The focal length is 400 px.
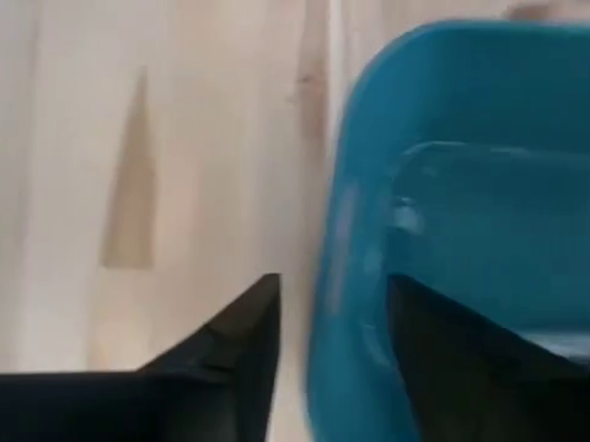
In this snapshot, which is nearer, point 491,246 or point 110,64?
point 491,246

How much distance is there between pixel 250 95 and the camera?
21.6 centimetres

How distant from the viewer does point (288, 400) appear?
19.8 cm

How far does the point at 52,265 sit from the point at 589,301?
27.9cm

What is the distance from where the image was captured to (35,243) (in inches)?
9.32

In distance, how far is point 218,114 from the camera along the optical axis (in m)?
0.22

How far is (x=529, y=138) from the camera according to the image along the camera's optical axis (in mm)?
179

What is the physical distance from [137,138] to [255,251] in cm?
9.6

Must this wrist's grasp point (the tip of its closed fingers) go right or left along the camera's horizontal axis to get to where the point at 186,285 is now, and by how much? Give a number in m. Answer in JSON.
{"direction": "left", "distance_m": 0.070}

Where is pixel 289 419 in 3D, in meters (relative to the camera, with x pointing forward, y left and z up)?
(0.197, 0.003, -0.099)

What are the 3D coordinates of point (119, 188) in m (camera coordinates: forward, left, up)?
(0.228, 0.100, 0.019)

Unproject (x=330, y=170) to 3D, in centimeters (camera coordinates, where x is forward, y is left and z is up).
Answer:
(20.3, -1.8, 2.6)

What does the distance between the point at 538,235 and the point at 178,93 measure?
0.649 feet

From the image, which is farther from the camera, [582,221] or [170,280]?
[170,280]

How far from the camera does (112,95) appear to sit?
23.4 centimetres

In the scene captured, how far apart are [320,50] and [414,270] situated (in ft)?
0.40

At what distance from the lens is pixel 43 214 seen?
0.24 metres

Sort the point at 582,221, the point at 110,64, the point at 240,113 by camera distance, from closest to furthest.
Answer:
the point at 582,221, the point at 240,113, the point at 110,64

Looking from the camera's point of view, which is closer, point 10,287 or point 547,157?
point 547,157

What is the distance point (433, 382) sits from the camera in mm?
77

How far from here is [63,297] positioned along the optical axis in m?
0.23

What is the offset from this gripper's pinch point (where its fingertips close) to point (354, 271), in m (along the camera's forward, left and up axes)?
(0.084, -0.017, -0.006)

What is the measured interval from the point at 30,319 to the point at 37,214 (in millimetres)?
62

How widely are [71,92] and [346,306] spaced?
0.20 m

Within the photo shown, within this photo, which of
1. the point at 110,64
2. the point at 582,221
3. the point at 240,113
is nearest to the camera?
the point at 582,221

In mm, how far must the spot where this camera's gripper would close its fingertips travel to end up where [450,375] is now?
43

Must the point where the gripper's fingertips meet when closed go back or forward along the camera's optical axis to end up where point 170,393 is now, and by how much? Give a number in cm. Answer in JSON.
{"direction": "back", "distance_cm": 7.2}
